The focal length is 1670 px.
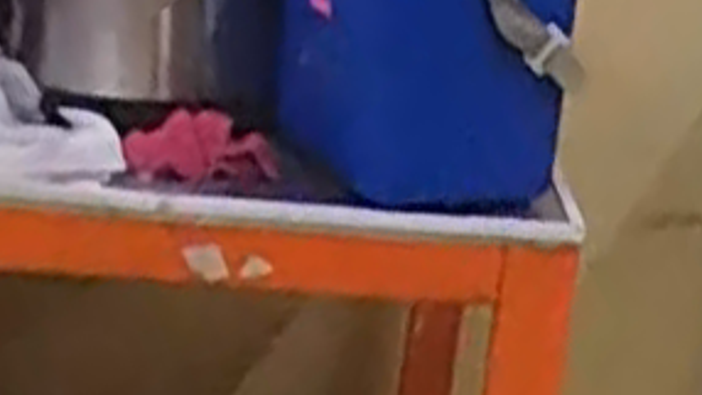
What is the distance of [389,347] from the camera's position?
8.443 ft

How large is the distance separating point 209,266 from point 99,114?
357mm

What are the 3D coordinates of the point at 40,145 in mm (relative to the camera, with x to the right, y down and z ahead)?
(-337, -55, 1849)

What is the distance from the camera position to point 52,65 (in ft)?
7.068

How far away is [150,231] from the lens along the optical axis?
1641 millimetres

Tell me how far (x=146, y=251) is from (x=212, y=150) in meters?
0.253

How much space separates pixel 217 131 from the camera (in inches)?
72.94

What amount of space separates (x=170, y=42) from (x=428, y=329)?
2.522 ft

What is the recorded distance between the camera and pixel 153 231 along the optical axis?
1638 millimetres

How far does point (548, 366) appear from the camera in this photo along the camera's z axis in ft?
5.772

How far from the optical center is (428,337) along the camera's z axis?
2.576 metres

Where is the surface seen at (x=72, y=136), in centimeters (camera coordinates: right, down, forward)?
(-30.2, -6.6, 184.9)

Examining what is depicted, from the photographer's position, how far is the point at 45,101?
1829 mm

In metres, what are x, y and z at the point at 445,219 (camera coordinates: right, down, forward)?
(0.091, 0.021, 1.612)

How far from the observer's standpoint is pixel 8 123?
5.937 feet
